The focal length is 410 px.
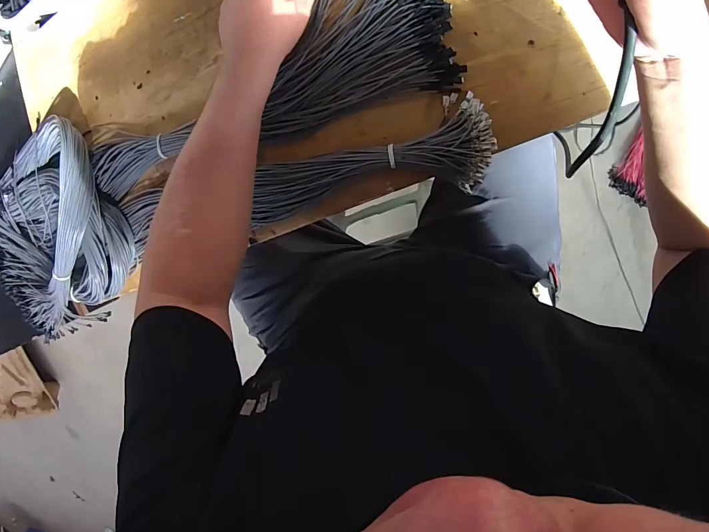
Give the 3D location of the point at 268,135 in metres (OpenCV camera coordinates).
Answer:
(-0.096, -0.143, 0.429)

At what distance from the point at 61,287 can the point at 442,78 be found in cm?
55.8

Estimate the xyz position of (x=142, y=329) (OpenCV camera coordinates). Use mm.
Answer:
(-181, 60, 316)

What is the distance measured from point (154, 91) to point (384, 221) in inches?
31.87

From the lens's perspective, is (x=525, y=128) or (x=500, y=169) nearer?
(x=525, y=128)

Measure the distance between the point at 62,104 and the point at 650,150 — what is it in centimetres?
68.7

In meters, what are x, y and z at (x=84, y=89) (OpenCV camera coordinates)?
(-0.372, -0.229, 0.428)

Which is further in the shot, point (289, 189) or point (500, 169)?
point (500, 169)

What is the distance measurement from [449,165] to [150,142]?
35.0 centimetres

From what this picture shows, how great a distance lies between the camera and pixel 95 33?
397mm

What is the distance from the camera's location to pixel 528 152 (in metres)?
0.481

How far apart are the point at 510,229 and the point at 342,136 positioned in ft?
0.809

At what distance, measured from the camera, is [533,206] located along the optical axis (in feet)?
1.616

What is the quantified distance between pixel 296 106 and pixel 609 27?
0.322 metres

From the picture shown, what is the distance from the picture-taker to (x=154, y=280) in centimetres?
32.8

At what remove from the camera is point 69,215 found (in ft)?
1.325

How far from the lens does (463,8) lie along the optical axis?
0.367 meters

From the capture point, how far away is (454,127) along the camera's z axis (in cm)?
39.5

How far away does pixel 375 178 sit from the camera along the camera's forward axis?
436 mm

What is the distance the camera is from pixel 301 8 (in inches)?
12.62
